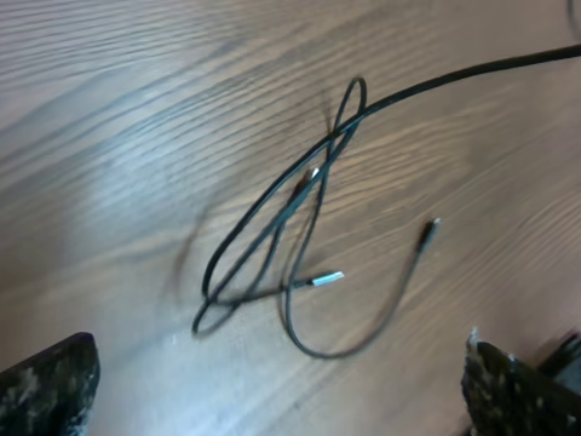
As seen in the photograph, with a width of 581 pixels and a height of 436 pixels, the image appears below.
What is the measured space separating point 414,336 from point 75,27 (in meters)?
0.41

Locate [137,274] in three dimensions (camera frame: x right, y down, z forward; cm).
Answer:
(-11.6, 4.3, 29.6)

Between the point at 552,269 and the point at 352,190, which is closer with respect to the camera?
the point at 352,190

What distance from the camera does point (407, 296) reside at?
418mm

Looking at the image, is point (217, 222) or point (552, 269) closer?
point (217, 222)

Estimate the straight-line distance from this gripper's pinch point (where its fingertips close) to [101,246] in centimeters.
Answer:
23.2

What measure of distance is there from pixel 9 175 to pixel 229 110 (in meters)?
0.16

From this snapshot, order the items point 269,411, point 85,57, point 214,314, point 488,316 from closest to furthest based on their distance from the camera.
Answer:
point 85,57, point 214,314, point 269,411, point 488,316

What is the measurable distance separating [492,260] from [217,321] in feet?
1.12

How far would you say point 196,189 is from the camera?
0.31 metres

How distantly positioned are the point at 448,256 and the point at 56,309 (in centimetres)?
38.2

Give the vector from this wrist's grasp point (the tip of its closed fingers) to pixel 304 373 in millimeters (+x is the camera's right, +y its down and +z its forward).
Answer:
(15, 112, 272)

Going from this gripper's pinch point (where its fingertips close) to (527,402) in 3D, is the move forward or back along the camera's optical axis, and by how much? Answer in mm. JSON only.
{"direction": "back", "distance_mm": 23}

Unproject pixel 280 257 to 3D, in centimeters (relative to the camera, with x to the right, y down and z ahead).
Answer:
(-0.9, 3.5, 34.9)

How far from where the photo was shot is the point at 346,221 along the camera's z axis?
1.239 feet

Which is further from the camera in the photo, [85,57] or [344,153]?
[344,153]

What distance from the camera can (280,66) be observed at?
13.29 inches

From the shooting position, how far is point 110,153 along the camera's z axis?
0.28 metres

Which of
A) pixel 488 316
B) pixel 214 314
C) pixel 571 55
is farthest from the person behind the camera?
pixel 571 55

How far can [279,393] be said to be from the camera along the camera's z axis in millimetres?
356

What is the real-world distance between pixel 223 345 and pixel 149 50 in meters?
0.24

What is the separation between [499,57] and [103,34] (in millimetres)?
424

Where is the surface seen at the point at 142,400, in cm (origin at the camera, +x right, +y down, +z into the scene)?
(-11.5, 14.2, 30.3)

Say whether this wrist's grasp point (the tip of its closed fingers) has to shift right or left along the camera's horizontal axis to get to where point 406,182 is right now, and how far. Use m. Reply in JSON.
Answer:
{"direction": "right", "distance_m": 0.121}

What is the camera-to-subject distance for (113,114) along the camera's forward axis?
0.28m

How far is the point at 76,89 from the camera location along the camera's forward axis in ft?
0.89

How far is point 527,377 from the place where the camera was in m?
0.07
